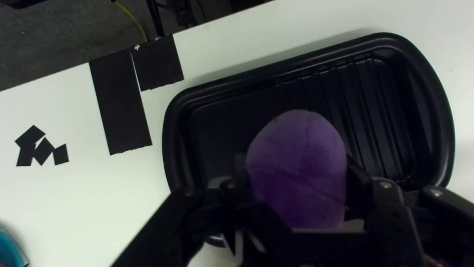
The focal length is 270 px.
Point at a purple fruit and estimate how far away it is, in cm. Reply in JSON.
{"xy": [296, 159], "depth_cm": 14.2}
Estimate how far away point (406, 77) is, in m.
0.241
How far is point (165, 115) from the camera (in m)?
0.264
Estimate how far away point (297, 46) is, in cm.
27.3
